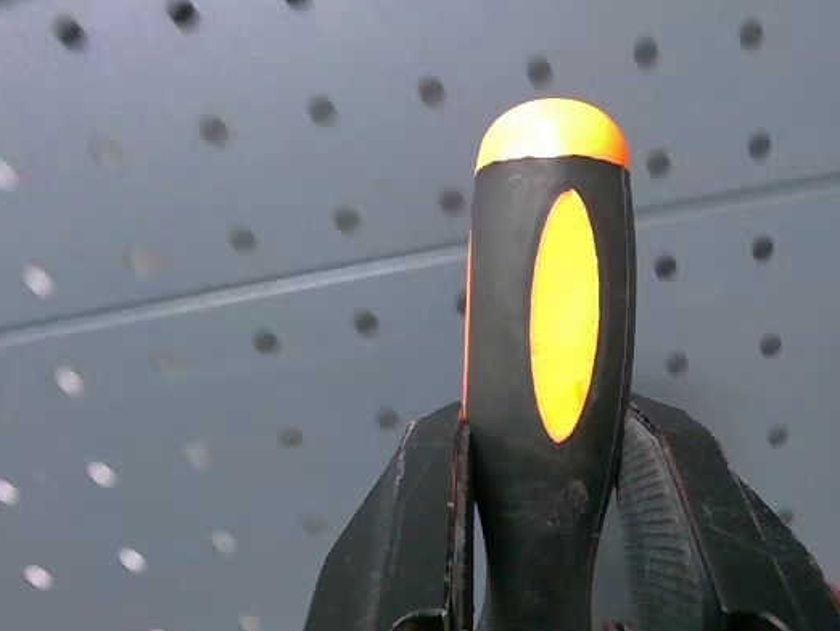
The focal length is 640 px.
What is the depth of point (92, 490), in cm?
16.9
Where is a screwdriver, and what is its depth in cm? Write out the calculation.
Pixel: (547, 391)
Edge pixels: (466, 418), (622, 424)
Size in pixels = √((622 − 466)² + (424 − 418)²) = 156 px
Actual size ≈ 2.1 cm
Distance = focal length × actual size / size in pixels = 640 × 2.1 / 156 = 8.6 cm
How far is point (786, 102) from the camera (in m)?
0.16
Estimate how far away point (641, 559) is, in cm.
8.1
